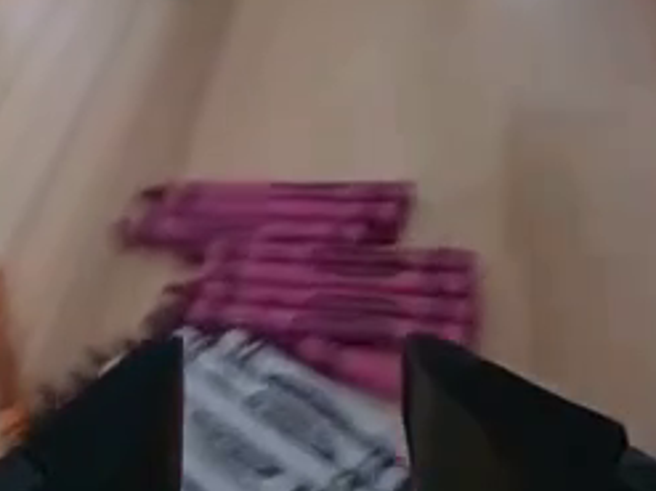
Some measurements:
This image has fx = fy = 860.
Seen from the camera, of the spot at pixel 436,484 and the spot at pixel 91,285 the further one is the spot at pixel 91,285.
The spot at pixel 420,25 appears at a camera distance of 14.0 in.
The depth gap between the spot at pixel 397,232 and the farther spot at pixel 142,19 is 4.2 in.
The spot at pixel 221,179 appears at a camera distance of 11.7 in.
